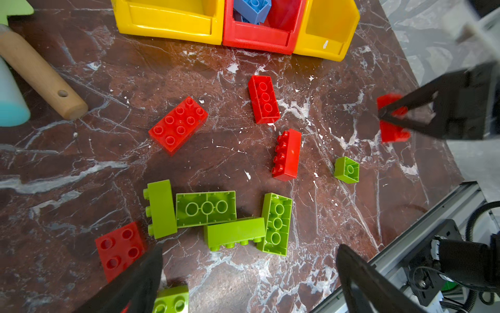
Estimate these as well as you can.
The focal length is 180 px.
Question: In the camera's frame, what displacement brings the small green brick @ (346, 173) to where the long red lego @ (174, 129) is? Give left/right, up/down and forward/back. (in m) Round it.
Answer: 0.24 m to the left, then 0.05 m up, then 0.08 m back

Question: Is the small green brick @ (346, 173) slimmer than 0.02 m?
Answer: no

